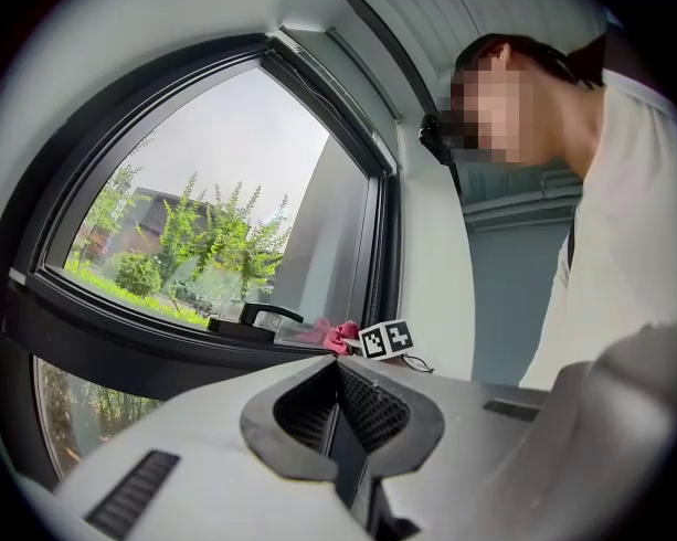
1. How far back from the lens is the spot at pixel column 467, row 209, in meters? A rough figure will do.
About 1.48 meters
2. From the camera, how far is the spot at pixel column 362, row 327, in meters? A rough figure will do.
About 0.48 meters
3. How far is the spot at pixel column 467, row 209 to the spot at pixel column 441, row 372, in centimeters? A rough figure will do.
About 184 centimeters
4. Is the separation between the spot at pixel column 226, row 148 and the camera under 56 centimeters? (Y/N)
Y
